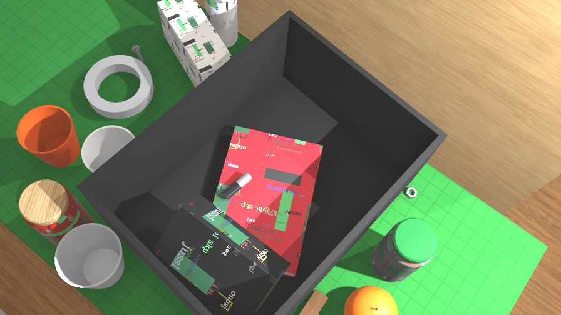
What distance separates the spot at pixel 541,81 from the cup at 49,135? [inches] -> approx. 34.3in
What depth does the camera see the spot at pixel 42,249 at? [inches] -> approx. 32.3in
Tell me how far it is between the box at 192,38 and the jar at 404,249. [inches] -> approx. 18.5in
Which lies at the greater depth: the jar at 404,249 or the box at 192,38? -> the box
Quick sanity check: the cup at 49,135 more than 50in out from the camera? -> no
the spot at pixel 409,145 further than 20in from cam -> yes
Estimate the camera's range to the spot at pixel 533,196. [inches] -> approx. 75.2in
